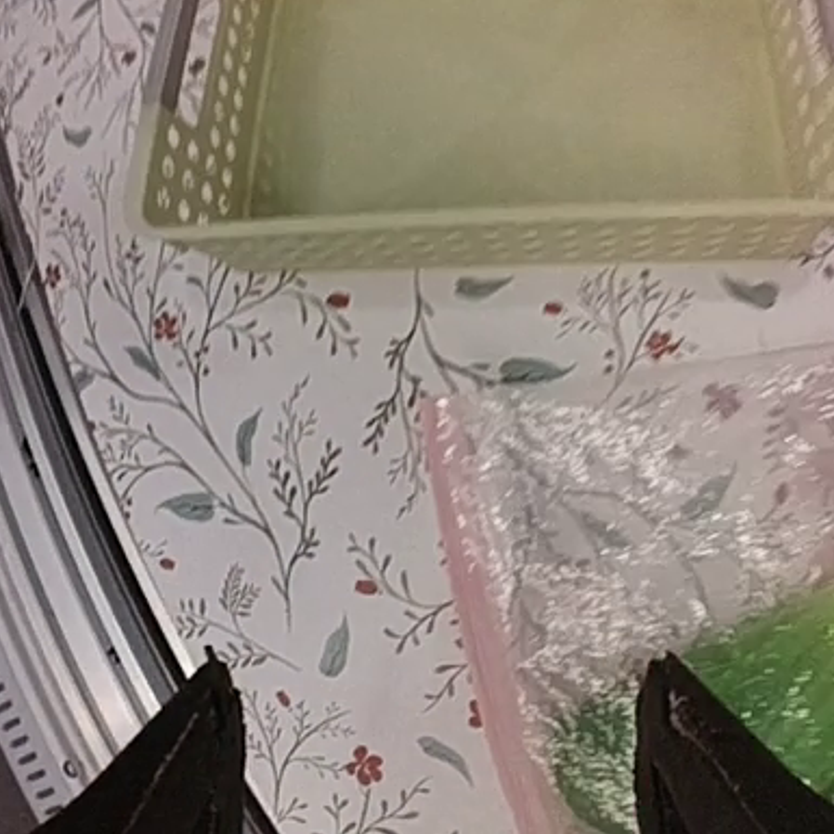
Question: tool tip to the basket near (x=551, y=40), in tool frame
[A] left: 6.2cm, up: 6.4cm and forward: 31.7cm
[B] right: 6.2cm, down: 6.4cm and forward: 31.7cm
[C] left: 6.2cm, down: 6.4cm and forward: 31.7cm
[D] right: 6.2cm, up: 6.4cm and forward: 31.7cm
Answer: D

